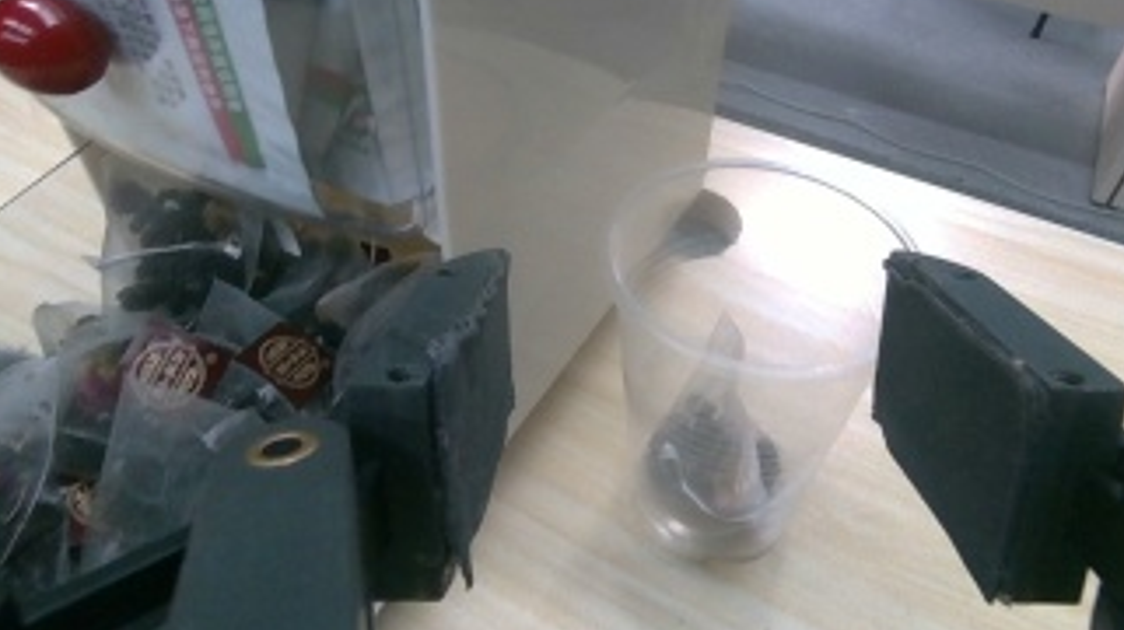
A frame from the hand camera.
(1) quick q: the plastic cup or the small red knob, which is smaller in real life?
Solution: small red knob
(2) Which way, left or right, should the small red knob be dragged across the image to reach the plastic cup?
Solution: right
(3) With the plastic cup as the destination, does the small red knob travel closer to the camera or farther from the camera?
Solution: farther
